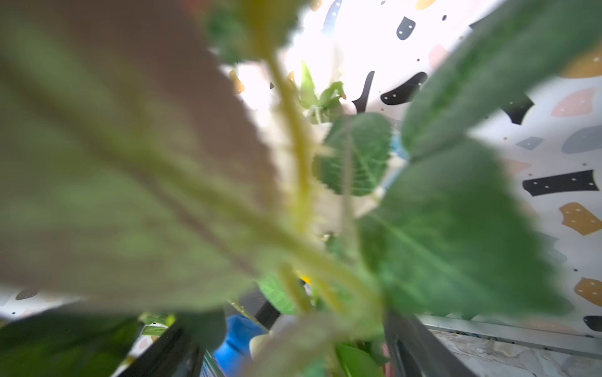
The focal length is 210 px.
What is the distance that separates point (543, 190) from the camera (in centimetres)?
24.8

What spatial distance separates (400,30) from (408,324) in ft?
1.01

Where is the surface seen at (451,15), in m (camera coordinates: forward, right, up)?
(0.231, 0.171, 0.176)

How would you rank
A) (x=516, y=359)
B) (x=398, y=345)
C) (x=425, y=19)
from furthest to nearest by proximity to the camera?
(x=516, y=359)
(x=425, y=19)
(x=398, y=345)

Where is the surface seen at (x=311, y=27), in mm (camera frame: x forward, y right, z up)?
(326, 23, 231)

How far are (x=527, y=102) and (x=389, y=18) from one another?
0.584 feet

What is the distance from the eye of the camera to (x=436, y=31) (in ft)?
0.80

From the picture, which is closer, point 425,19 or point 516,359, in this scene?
point 425,19

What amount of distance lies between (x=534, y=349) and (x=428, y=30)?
414 mm

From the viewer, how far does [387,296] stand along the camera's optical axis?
3.11 inches

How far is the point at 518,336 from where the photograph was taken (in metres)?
0.31

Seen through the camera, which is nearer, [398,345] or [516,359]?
[398,345]

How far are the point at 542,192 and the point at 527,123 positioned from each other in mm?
81

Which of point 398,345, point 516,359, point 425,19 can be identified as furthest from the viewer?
point 516,359

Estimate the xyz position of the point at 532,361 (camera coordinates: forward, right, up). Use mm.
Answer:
(277, 311, -214)

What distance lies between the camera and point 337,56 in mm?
317

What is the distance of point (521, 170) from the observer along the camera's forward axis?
25.2cm

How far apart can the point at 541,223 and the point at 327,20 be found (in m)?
0.38

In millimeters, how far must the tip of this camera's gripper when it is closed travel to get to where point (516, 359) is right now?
393

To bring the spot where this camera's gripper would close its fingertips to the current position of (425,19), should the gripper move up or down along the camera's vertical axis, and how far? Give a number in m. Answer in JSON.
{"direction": "up", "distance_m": 0.233}

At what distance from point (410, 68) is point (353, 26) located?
0.10m

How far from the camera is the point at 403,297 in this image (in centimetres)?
7.3

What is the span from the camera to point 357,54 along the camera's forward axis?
0.998 feet

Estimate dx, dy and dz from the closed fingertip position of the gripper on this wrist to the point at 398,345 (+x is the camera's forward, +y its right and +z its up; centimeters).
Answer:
(-1.4, 3.9, -0.7)

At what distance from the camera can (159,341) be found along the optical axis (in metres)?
0.07
